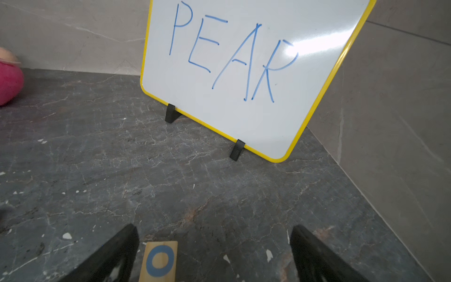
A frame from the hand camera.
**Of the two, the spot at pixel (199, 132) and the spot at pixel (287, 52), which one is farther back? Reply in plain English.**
Probably the spot at pixel (199, 132).

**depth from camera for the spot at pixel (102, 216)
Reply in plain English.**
About 173 mm.

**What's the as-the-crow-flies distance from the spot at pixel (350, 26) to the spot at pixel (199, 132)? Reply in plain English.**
Around 234 mm, point to point.

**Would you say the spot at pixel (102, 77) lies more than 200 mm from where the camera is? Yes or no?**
Yes.

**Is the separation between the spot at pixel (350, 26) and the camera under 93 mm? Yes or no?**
No.

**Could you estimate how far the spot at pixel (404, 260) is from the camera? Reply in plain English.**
Looks like 190 mm.

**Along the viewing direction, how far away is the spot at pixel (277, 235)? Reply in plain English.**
The depth is 187 mm.

